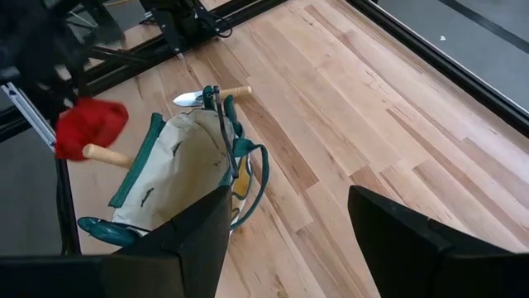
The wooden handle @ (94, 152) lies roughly 295 mm from the fingertips.
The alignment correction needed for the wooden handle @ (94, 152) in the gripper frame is 216 mm left and 57 mm down.
